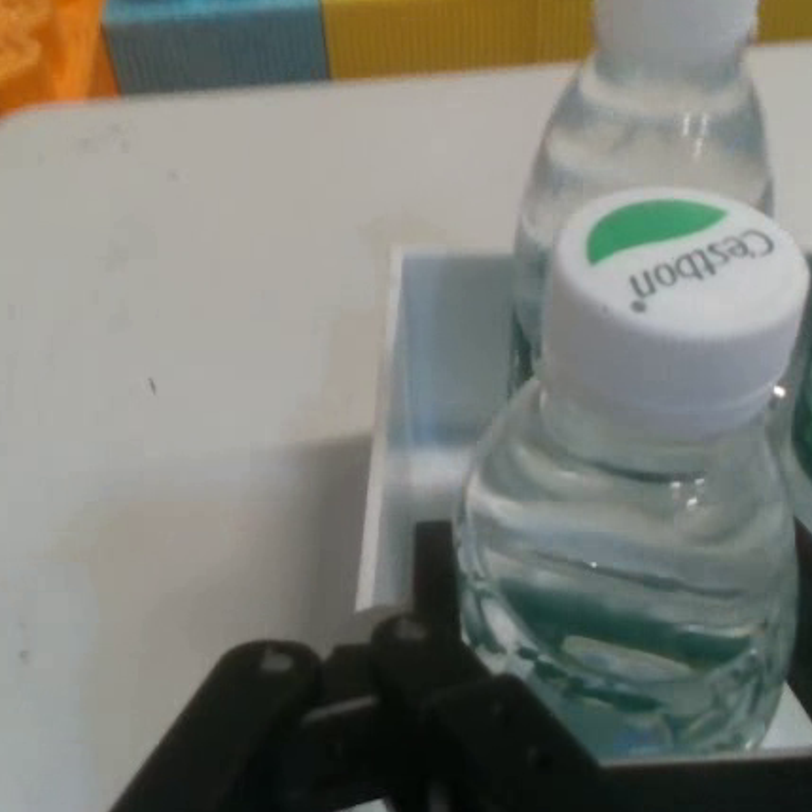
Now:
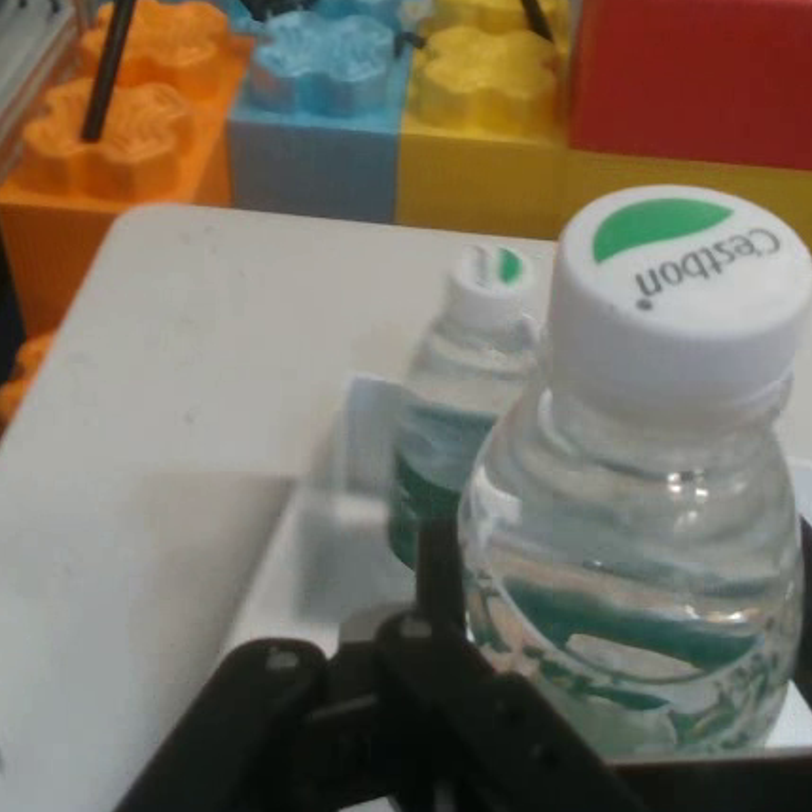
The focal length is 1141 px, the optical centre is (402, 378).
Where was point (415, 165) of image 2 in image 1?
[348, 37]
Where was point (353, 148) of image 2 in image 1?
[267, 31]
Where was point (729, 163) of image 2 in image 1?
out of view
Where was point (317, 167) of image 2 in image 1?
[226, 65]
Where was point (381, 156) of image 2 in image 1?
[303, 35]
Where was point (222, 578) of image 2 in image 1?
[260, 606]
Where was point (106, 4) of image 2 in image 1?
out of view
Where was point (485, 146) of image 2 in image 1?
out of view
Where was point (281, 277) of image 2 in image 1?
[231, 171]
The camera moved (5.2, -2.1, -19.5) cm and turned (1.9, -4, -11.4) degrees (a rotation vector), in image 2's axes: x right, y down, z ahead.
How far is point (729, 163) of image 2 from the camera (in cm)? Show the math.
In image 1: out of view, so can't triangulate
Depth: about 98.1 cm
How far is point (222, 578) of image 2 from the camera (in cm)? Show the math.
In image 1: (260, 606)
Lens distortion: small
Corrected for the turn = (260, 606) rotated by (-1.9, 4, 11.4) degrees = (293, 619)
Shift in x = 293 - 222 = 71 px
Pixels from centre = 293 - 402 = -109 px
Depth = (focal length * move right - pixels from centre * move ahead) / shift = (1141 * 5.2 - (-109) * (-19.5)) / 71 = (5933.2 - 2125.5) / 71 = 3807.7 / 71 = 53.6 cm
